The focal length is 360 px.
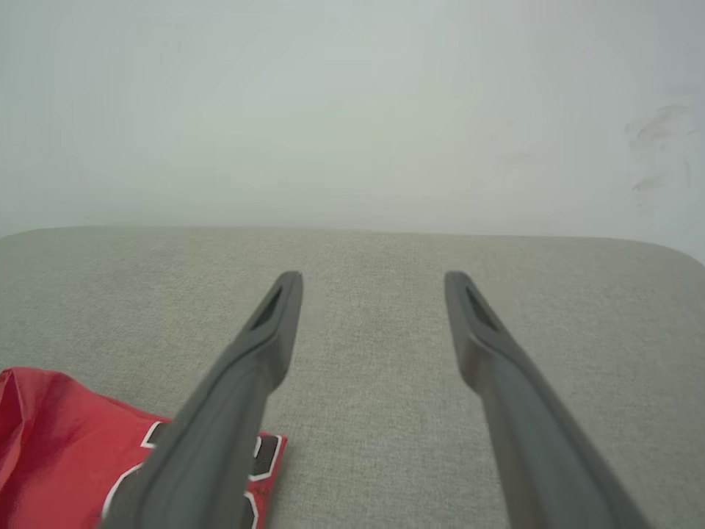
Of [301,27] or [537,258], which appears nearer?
[537,258]

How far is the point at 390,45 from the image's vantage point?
533 mm

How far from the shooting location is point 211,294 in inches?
15.77

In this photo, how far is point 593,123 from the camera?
1.737 feet

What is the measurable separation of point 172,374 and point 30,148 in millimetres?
767

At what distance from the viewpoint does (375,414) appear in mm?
265

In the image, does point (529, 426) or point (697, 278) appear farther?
point (697, 278)

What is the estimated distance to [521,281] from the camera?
0.39 metres

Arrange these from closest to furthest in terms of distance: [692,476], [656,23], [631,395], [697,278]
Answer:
1. [692,476]
2. [631,395]
3. [697,278]
4. [656,23]

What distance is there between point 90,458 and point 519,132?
63.6 cm

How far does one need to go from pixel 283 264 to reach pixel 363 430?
0.24 m

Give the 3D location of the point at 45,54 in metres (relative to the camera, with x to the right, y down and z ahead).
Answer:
(-0.554, -0.378, 0.643)

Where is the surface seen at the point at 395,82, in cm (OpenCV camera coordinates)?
(6.7, -28.6, 55.8)

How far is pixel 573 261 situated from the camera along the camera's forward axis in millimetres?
417

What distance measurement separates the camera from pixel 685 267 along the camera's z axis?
1.319 feet

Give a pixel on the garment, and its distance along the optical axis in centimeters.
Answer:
(26, 447), 21.6 centimeters

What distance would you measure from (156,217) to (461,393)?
745 millimetres

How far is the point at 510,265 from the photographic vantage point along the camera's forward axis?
0.41 metres
